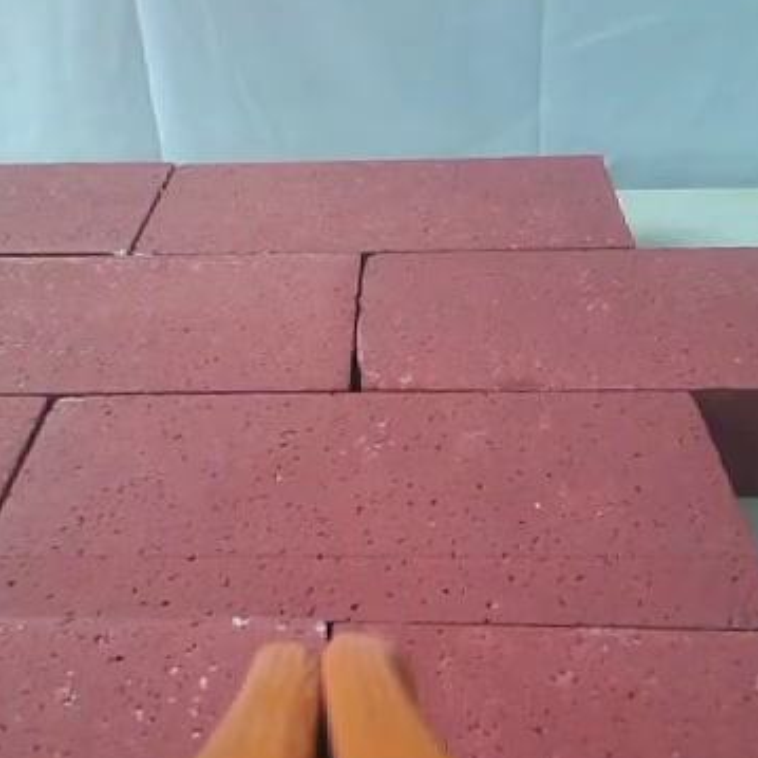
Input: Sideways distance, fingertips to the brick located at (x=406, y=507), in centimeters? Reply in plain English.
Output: The lateral move that lines the hand up with the brick located at (x=406, y=507) is 2.7 centimetres to the right.
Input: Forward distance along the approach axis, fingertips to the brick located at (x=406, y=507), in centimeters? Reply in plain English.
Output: The approach depth from the fingertips to the brick located at (x=406, y=507) is about 20.3 centimetres.
